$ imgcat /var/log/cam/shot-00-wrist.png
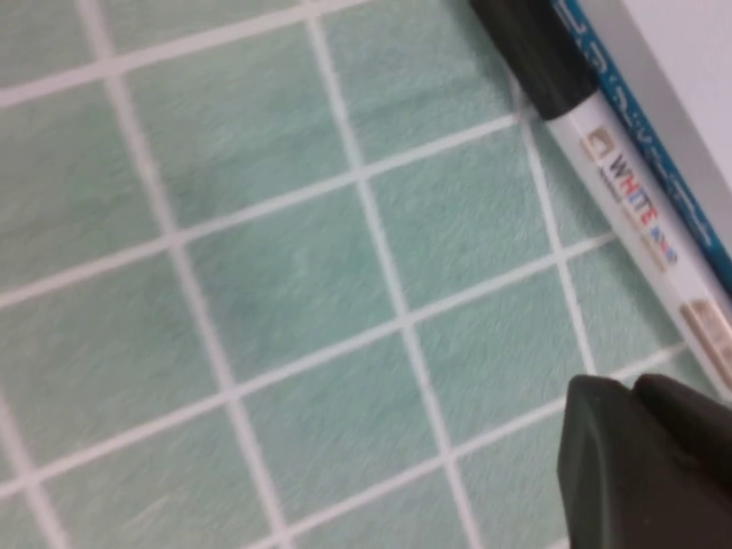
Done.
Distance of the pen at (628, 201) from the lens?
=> 7.1 in
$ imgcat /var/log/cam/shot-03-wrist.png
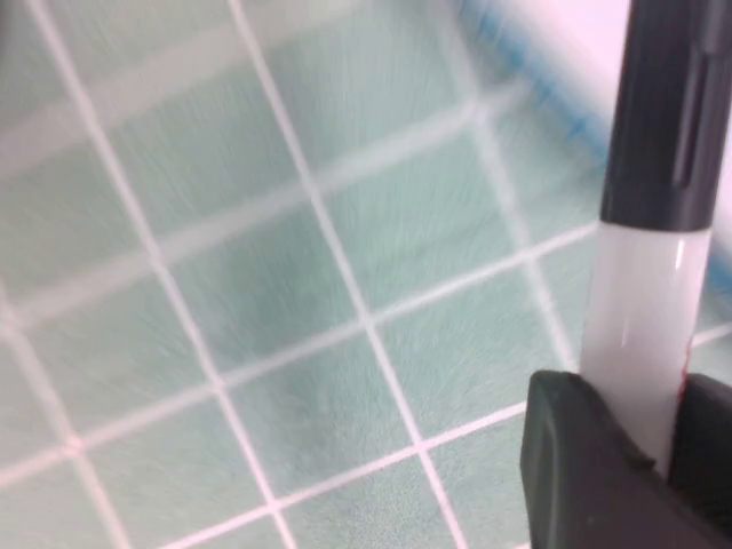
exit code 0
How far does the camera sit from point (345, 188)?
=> 7.6 in
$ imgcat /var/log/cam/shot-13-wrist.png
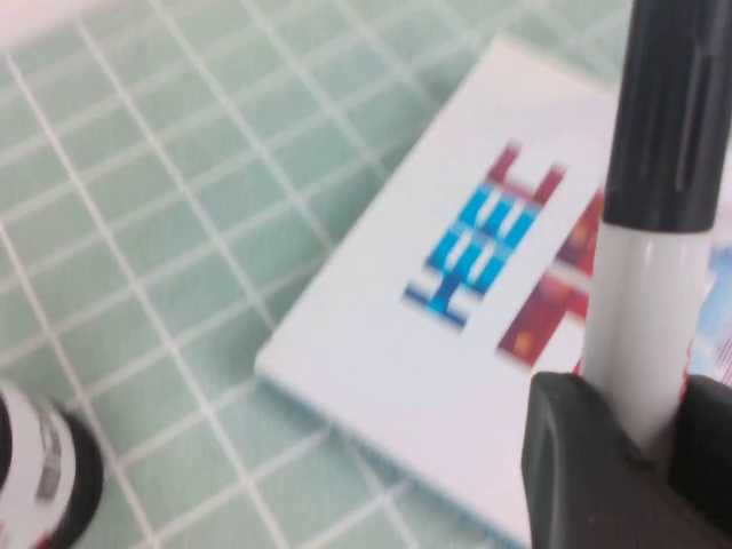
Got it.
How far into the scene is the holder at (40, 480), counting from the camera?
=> 11.1 in
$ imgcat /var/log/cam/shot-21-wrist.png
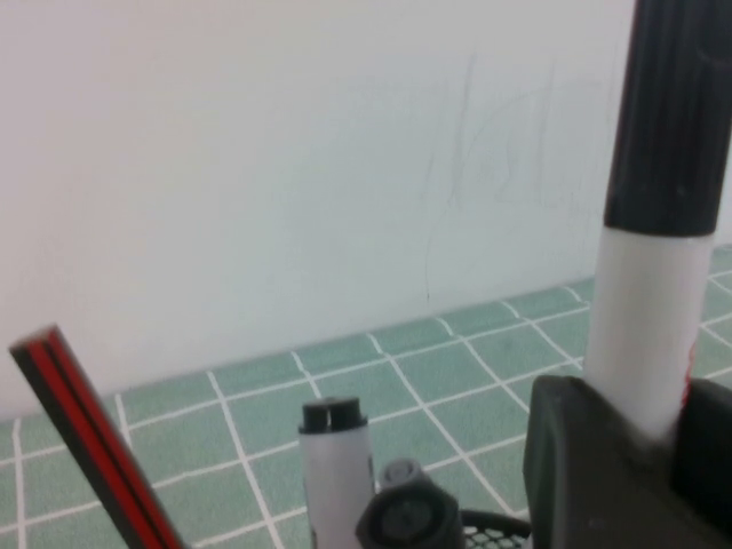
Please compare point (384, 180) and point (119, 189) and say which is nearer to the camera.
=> point (119, 189)
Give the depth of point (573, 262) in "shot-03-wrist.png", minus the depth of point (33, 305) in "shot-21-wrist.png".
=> -6.4 in
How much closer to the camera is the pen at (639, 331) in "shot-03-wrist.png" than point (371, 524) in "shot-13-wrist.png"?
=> 9.1 in
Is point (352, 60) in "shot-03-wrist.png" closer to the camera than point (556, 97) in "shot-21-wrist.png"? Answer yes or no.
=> yes
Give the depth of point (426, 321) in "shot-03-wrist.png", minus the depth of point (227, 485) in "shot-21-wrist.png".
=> -5.9 in
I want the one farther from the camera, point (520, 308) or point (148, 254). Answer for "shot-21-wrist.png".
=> point (520, 308)
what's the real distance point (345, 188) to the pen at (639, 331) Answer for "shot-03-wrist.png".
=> 4.3 in
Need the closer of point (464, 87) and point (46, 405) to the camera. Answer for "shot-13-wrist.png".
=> point (46, 405)
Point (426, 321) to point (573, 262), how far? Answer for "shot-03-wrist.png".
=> 1.7 in
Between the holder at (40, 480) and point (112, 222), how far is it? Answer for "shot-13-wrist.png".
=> 7.1 in
